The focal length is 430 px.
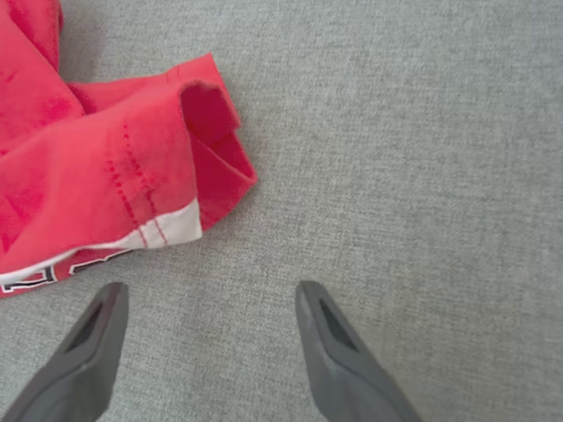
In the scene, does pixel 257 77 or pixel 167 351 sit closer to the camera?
pixel 167 351

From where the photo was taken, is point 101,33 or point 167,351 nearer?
point 167,351

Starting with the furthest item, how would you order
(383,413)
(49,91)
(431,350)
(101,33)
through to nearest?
(101,33) → (49,91) → (431,350) → (383,413)

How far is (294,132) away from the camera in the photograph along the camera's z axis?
0.148 m

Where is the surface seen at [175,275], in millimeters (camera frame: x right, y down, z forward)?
(-35, 21, 135)

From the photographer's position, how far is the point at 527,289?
0.371 feet

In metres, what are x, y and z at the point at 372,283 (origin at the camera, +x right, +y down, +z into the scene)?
(0.025, 0.020, 0.121)

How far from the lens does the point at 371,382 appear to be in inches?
3.00

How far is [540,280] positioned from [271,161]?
3.25 inches

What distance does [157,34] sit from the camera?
0.189 meters

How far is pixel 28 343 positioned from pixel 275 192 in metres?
0.104

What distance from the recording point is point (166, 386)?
12.2cm

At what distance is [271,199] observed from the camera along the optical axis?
138 millimetres

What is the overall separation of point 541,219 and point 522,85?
44 mm

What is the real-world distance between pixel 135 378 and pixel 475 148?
0.124 metres

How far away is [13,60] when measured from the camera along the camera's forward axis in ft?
0.520

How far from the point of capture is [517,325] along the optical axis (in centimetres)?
11.0

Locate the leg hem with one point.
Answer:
(199, 138)
